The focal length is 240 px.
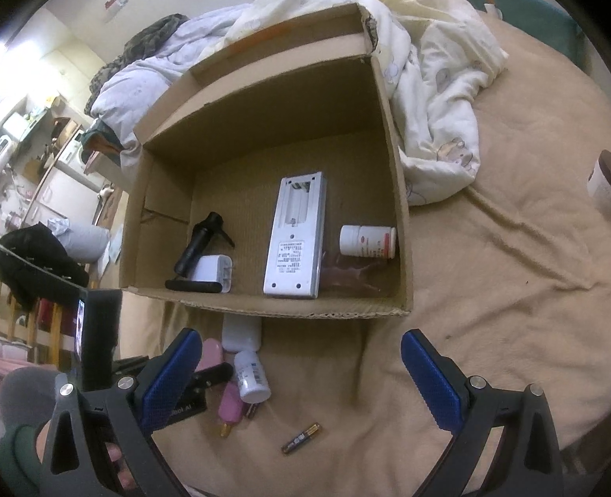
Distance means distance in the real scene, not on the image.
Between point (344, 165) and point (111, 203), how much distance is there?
2540 millimetres

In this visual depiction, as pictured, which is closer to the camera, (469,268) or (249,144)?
(469,268)

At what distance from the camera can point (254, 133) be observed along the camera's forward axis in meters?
0.243

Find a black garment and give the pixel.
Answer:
[32,249]

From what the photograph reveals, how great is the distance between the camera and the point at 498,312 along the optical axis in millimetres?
150

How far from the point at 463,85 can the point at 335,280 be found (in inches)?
12.19

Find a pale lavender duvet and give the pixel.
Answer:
(146, 76)

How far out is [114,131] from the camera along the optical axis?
388 millimetres

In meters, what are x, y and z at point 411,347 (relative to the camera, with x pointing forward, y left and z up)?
(0.092, -0.047, -0.043)

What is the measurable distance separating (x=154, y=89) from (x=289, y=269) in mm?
576

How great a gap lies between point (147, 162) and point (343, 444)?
0.371 meters

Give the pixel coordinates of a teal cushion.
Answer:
(541, 17)

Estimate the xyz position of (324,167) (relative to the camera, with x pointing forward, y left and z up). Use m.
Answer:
(0.244, -0.020, 0.085)

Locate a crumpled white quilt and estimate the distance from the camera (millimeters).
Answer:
(434, 107), 227 millimeters

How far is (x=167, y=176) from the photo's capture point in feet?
0.910

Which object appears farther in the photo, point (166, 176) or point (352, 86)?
point (166, 176)

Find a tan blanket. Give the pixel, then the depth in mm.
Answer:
(481, 304), 160 mm

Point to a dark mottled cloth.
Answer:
(154,32)

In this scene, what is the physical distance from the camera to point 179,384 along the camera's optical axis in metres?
0.077

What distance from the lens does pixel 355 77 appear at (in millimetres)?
157

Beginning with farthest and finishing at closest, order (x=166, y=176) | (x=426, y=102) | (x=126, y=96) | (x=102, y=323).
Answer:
1. (x=126, y=96)
2. (x=166, y=176)
3. (x=426, y=102)
4. (x=102, y=323)

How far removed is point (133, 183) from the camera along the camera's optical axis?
0.755 feet

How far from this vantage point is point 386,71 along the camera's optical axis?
213 mm
